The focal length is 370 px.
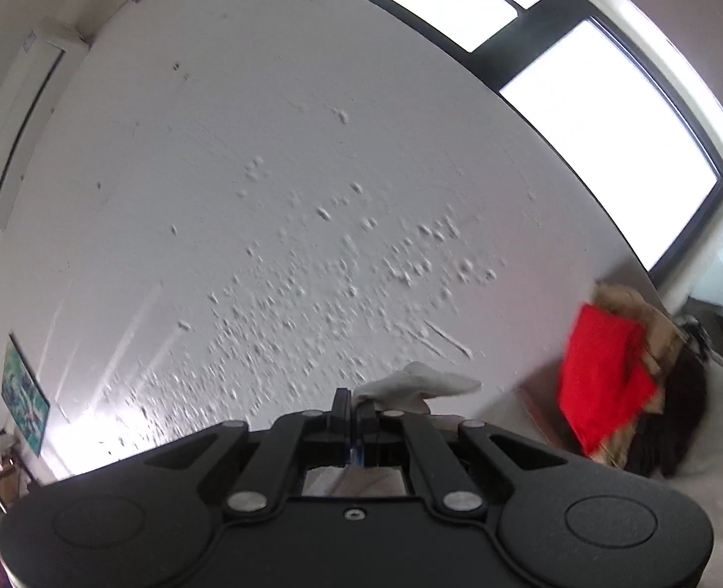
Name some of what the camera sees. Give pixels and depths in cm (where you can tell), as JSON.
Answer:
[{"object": "bright window", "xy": [611, 166]}, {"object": "air conditioner", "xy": [14, 131]}, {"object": "red cloth", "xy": [601, 368], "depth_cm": 42.2}, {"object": "garment", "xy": [418, 383]}]

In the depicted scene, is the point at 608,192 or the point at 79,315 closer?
the point at 608,192

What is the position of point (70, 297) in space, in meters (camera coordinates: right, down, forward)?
(-0.889, 0.000, 0.863)

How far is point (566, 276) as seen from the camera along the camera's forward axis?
0.596m

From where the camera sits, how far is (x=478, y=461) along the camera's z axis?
73 mm

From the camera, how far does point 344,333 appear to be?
701mm

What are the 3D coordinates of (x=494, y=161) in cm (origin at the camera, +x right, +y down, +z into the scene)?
(23.9, -23.9, 60.0)

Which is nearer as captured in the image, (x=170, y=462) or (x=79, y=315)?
(x=170, y=462)

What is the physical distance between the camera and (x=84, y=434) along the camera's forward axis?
0.945 m

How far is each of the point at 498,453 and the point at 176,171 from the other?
86.3cm

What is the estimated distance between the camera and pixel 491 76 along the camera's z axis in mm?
636

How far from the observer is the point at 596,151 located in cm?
61.2

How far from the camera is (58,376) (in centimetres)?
93.3

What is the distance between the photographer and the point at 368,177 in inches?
25.65

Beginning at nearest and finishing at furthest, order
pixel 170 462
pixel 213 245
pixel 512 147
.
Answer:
pixel 170 462
pixel 512 147
pixel 213 245

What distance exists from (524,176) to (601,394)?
1.289 feet

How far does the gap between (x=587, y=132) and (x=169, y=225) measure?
94.3 cm

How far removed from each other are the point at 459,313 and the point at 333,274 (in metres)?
0.246
